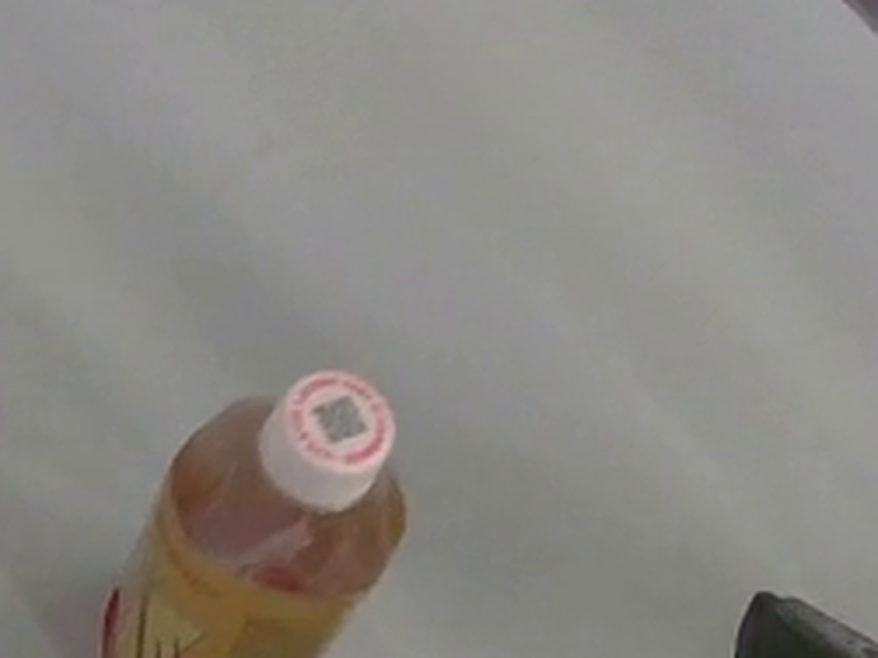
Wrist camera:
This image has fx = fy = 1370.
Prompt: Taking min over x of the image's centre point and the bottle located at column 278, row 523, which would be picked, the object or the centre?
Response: the object

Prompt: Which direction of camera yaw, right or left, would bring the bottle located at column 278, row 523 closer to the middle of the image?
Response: left

